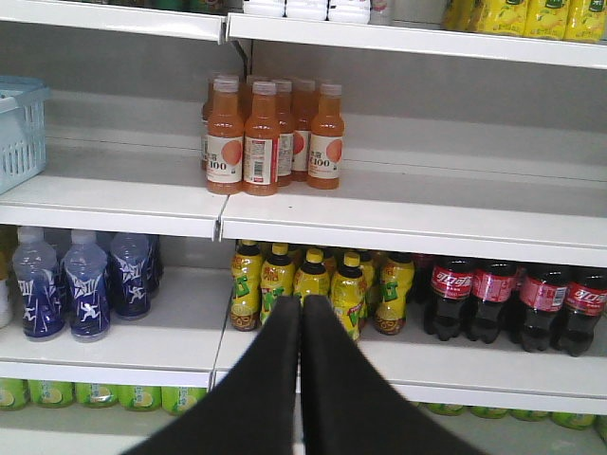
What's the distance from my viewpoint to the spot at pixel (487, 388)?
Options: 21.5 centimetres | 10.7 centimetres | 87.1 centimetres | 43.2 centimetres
87.1 centimetres
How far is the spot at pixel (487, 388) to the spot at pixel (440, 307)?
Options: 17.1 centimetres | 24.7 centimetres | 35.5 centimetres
17.1 centimetres
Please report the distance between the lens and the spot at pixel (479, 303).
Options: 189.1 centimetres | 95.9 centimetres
95.9 centimetres
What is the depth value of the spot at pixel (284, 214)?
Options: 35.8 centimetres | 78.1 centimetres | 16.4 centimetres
78.1 centimetres
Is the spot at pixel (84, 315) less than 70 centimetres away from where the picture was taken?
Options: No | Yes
No
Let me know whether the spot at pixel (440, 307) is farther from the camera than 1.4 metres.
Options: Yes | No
No
